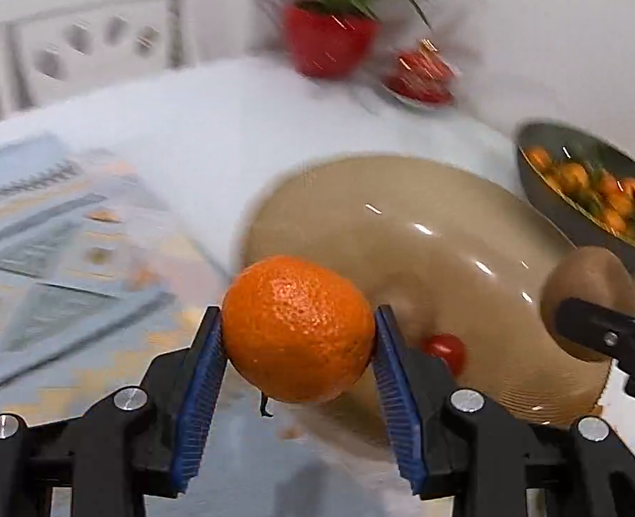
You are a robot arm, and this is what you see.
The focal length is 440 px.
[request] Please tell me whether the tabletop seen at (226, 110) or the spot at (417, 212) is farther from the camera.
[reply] The tabletop seen at (226, 110).
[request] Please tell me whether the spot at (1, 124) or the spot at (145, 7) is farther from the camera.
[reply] The spot at (145, 7).
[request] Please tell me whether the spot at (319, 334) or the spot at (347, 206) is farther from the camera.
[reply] The spot at (347, 206).
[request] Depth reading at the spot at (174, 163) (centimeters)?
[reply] About 43.4 cm.
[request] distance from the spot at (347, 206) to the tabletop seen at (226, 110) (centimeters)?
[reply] About 27.5 cm.
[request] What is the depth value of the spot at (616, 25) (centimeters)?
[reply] About 43.2 cm.
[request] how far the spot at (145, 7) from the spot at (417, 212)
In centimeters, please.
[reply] About 56.8 cm.
